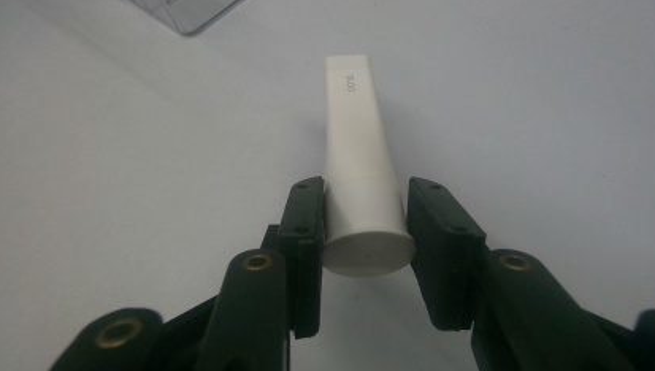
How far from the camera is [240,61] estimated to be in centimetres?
19.9

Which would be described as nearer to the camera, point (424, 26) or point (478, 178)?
point (478, 178)

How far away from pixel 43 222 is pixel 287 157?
0.120 meters

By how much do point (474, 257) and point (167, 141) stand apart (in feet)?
0.522

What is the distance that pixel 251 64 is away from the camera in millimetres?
196

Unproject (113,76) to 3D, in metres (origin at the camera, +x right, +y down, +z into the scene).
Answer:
(-0.128, -0.065, 0.205)

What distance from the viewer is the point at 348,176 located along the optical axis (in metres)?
0.096

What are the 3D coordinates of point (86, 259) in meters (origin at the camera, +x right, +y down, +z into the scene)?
(-0.106, 0.033, 0.152)

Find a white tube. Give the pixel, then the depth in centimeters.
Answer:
(359, 152), 10.0 centimeters

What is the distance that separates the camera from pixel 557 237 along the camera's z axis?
0.133 meters

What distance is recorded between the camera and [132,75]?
20.4 cm

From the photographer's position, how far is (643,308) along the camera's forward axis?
0.389 ft

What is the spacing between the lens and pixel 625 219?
0.133 m

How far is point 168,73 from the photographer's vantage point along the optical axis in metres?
0.200

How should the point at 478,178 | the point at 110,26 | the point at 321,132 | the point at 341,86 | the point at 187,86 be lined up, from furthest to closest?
the point at 110,26, the point at 187,86, the point at 321,132, the point at 478,178, the point at 341,86

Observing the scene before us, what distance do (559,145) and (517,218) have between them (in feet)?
0.139

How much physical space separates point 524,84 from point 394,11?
8.6 centimetres

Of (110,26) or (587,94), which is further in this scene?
(110,26)
